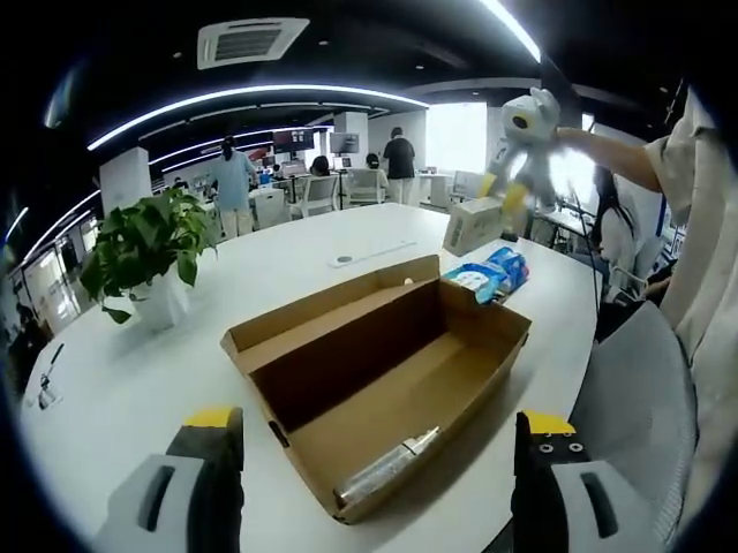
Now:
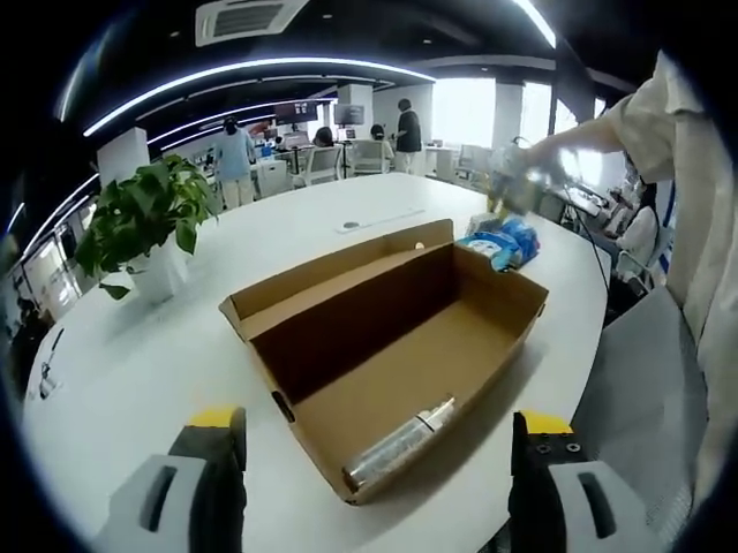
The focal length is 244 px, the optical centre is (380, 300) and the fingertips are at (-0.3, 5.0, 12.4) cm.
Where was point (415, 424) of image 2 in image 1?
[401, 451]
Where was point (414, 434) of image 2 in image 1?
[400, 461]
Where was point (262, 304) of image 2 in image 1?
[259, 337]
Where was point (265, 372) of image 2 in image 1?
[262, 403]
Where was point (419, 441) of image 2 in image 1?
[404, 467]
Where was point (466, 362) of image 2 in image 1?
[451, 392]
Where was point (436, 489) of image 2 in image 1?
[423, 510]
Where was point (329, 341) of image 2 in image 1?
[321, 375]
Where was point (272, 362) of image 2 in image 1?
[269, 394]
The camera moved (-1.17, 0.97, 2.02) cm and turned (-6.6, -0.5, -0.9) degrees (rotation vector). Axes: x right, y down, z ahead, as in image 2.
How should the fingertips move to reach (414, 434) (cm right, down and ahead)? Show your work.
Same point in image 1: (400, 461)
Lens distortion: too large to triangulate
Depth by eye ≈ 18.2 cm
Right of the camera ≈ 2.8 cm
Down from the camera ≈ 11.3 cm
Offset = (right, down, depth) - fingertips = (2.8, 11.3, 18.2) - (-0.3, 5.0, 12.4) = (3.1, 6.3, 5.8) cm
Between the fingers? no
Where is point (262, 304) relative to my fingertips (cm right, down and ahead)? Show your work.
Same point in image 1: (259, 337)
Lens distortion: small
Without the rotation = (259, 337) rotated by (6.6, 0.5, 0.9) degrees = (263, 307)
Disparity in y = 307 - 304 = 3 px, too small to triangulate
Depth by eye ≈ 32.7 cm
Right of the camera ≈ -17.3 cm
Down from the camera ≈ 0.5 cm
Offset = (right, down, depth) - fingertips = (-17.3, 0.5, 32.7) - (-0.3, 5.0, 12.4) = (-17.0, -4.5, 20.3) cm
Between the fingers? no
